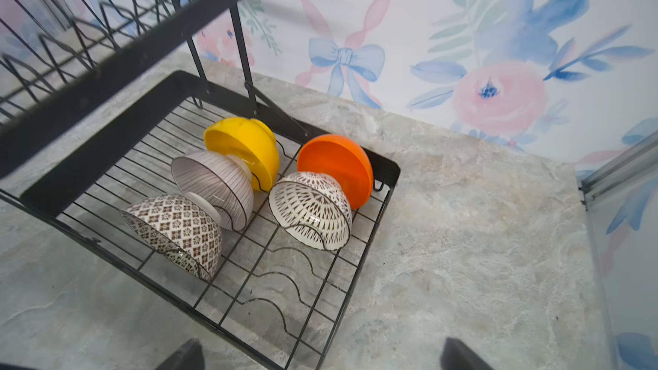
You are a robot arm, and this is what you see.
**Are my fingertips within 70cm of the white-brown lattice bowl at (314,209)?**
Yes

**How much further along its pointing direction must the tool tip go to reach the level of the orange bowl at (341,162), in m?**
Approximately 0.27m

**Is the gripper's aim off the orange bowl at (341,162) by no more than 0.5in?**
No

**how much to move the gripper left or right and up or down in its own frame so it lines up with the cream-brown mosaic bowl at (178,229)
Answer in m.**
0.14m left, 0.04m down

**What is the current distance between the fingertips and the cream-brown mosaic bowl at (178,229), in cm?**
Approximately 21cm

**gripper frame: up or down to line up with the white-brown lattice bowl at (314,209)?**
Down

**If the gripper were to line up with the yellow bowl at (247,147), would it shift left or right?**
Left

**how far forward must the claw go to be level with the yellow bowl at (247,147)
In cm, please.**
Approximately 25cm

